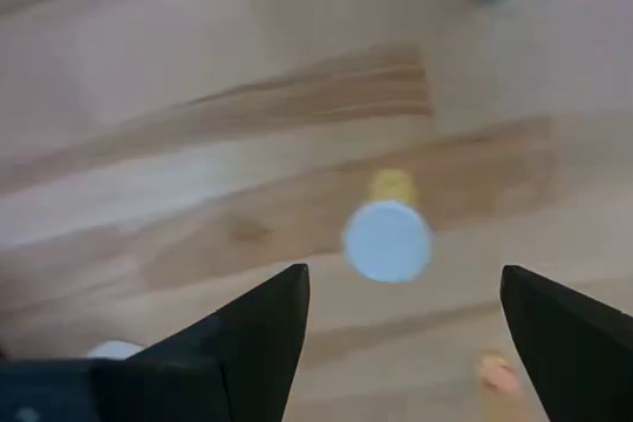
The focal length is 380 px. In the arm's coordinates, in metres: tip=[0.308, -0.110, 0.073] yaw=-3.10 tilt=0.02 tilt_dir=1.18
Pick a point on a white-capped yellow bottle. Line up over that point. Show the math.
White-capped yellow bottle: pixel (388, 235)
Spot straight below the gripper: (405, 265)
Error right in the picture: about -0.006 m
Error up in the picture: about 0.009 m
Picture right, in the arm's axes = (cos(yaw), sin(yaw)) = (cos(-3.10), sin(-3.10)) = (-0.999, -0.042)
Picture up, in the arm's axes = (-sin(yaw), cos(yaw)) = (0.042, -0.999)
Move = error right * picture right + error up * picture up = -0.006 * (-0.999, -0.042) + 0.009 * (0.042, -0.999) = (0.006, -0.009) m
New position = tip + move = (0.308, -0.110) + (0.006, -0.009) = (0.314, -0.119) m
Length of the move = sqrt(0.006^2 + (-0.009)^2) = 0.011 m
Lined up already (within 0.02 m)? 0.011 < 0.02, so yes
